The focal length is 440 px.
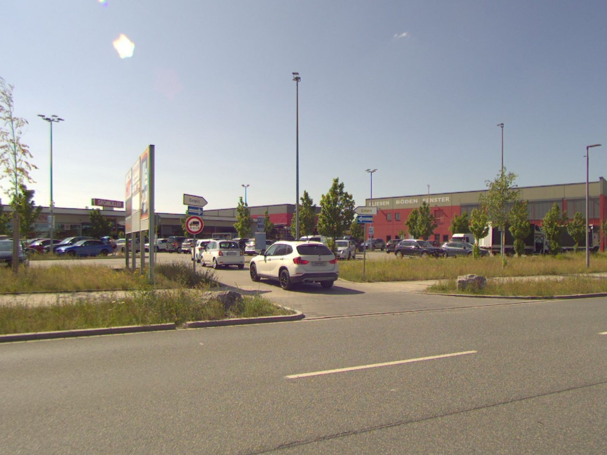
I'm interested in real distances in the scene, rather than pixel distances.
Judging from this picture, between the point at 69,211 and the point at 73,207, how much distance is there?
471 centimetres

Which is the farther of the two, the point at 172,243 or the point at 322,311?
the point at 172,243

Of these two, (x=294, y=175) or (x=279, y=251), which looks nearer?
(x=279, y=251)

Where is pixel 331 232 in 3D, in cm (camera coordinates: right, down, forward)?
(161, 29, 2590)

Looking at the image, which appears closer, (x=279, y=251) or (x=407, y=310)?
(x=407, y=310)

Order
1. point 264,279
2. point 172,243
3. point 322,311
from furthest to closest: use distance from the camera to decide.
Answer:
point 172,243 > point 264,279 > point 322,311

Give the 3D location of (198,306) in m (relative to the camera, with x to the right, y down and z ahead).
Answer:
(-2.13, 1.53, 8.81)

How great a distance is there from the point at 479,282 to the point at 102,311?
11265 mm

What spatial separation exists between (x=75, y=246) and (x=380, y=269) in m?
27.0

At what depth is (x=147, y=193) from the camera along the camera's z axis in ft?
48.4

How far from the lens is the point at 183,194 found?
14.4m

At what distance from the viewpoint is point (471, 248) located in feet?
110

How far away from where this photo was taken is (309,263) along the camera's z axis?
1392 centimetres

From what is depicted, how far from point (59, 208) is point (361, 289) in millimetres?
66606

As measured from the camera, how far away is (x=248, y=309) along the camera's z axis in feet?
30.1

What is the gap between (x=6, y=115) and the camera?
1358cm

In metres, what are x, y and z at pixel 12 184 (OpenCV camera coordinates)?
(-9.20, -1.32, 13.67)

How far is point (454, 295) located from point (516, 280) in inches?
176

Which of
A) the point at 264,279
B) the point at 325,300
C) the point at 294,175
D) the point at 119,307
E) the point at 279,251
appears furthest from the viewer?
the point at 294,175

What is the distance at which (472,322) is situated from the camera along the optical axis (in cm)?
851

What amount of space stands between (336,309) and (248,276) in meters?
7.44

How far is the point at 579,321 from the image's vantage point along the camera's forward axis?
8.74 metres

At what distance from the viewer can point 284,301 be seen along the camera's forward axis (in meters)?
11.0
